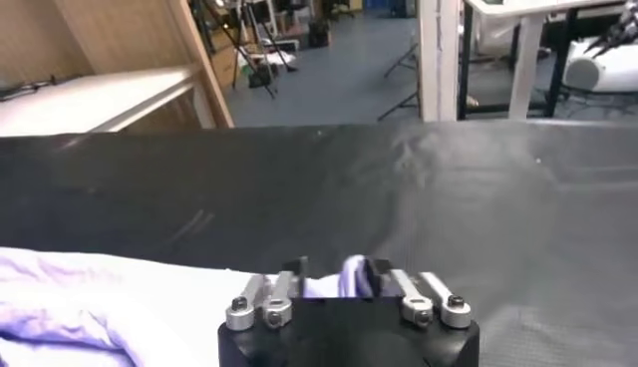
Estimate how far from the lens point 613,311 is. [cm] 21.2 cm.
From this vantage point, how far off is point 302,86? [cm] 346.6 cm.
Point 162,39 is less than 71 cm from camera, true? No.
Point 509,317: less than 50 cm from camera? Yes.
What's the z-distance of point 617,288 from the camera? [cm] 22.4 cm.
